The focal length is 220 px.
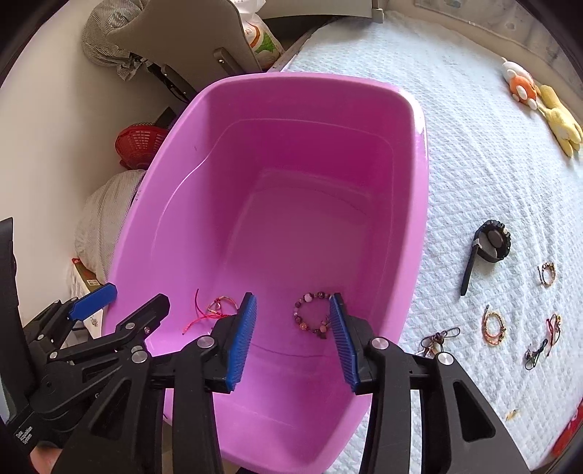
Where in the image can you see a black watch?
[490, 243]

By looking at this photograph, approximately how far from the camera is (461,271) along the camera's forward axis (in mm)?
271

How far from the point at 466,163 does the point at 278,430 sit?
48.6cm

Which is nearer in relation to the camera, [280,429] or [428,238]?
[280,429]

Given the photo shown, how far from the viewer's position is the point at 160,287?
0.236 metres

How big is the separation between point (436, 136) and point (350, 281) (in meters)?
0.321

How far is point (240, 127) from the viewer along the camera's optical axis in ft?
0.877

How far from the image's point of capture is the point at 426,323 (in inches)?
10.54

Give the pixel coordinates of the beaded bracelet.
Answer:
(312,315)

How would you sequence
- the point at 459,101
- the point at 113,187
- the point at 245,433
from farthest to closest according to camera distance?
the point at 113,187 → the point at 459,101 → the point at 245,433

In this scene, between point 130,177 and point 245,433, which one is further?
point 130,177

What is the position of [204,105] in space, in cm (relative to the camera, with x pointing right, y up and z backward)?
(-10.5, 17.1, -21.3)

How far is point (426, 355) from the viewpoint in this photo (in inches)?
10.09

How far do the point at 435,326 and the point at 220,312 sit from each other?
329mm

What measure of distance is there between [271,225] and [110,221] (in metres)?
0.674

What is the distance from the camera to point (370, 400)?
4.35 inches

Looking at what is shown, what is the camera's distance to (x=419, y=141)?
0.457 feet

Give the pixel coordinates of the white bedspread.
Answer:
[474, 146]

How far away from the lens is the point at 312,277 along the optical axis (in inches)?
12.47

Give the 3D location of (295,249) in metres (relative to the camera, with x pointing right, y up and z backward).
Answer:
(0.004, -0.002, -0.331)
